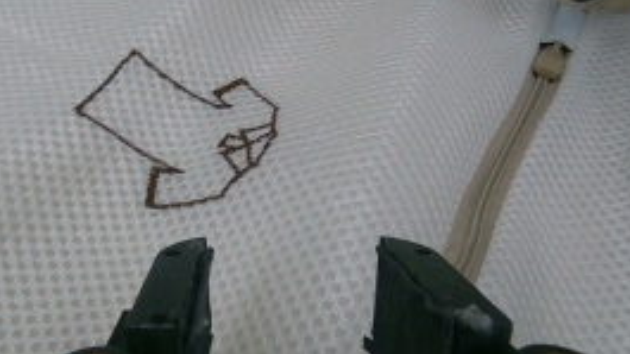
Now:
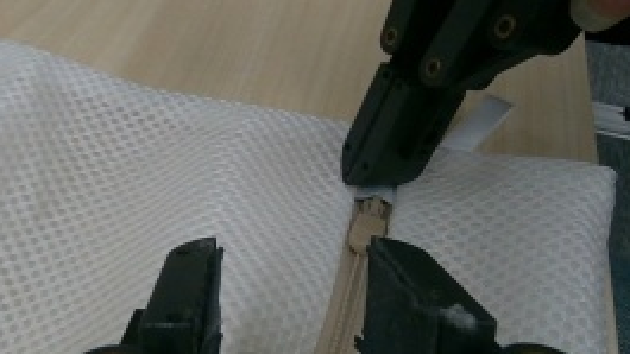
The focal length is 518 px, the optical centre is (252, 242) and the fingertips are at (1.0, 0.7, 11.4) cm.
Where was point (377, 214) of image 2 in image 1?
[557, 55]
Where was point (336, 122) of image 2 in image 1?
out of view
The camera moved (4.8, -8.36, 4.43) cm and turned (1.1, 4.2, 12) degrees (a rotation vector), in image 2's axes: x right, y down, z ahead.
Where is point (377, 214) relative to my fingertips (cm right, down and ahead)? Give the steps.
In image 1: (557, 55)
Lens distortion: small
With the camera's turn undone = (557, 55) rotated by (-1.1, -4.2, -12) degrees = (464, 20)
Shift in y = 20 - 214 = -194 px
Pixels from centre = 20 - 242 = -222 px
Depth = (focal length * move down - pixels from centre * move ahead) / shift = (518 * (-8.36) - (-222) * 4.43) / (-194) = (-4330.48 - (-983.46)) / (-194) = -3347.02 / (-194) = 17.3 cm
Right of the camera = (x - centre x) * depth / focal length = (377 - 252) * 17.3 / 518 = 4.2 cm
Down from the camera = (y - centre y) * depth / focal length = (214 - 242) * 17.3 / 518 = -0.9 cm
Offset = (right, down, depth) - fingertips = (4.2, -0.9, 17.3) - (1.0, 0.7, 11.4) = (3.2, -1.6, 5.9) cm
Between the fingers? no
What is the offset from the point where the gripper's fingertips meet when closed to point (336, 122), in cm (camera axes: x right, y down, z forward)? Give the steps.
In image 1: out of view, so can't triangulate
Estimated depth: about 19.3 cm
Right of the camera = (x - centre x) * depth / focal length = (336 - 252) * 19.3 / 518 = 3.1 cm
Down from the camera = (y - centre y) * depth / focal length = (122 - 242) * 19.3 / 518 = -4.5 cm
Offset = (right, down, depth) - fingertips = (3.1, -4.5, 19.3) - (1.0, 0.7, 11.4) = (2.1, -5.2, 7.9) cm
Between the fingers? no
